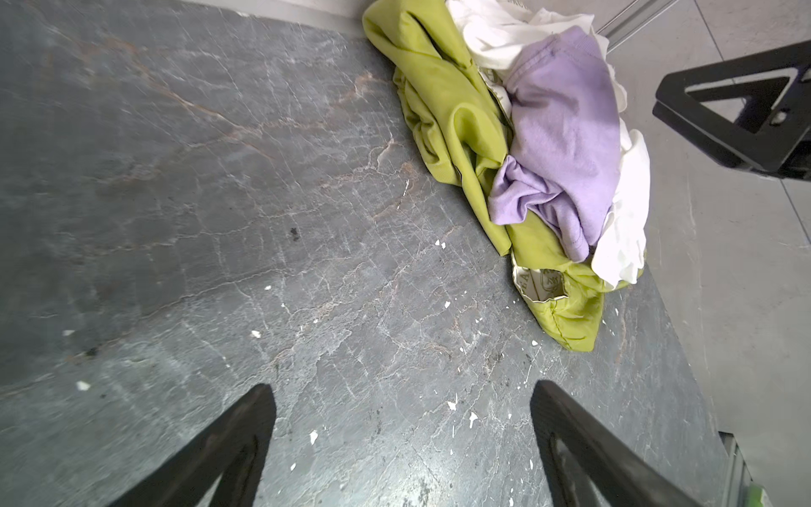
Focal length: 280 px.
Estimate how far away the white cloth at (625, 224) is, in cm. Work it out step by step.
True size ≈ 18.2 cm
Edges: (613, 287), (643, 137)
Size in pixels = √((643 − 613)² + (287 − 137)²) = 153 px
Depth = focal length × true size ÷ size in pixels = 280 × 18.2 ÷ 153 = 33.3 cm
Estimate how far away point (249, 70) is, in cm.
21.5
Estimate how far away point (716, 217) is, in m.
0.48
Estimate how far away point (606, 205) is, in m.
0.28
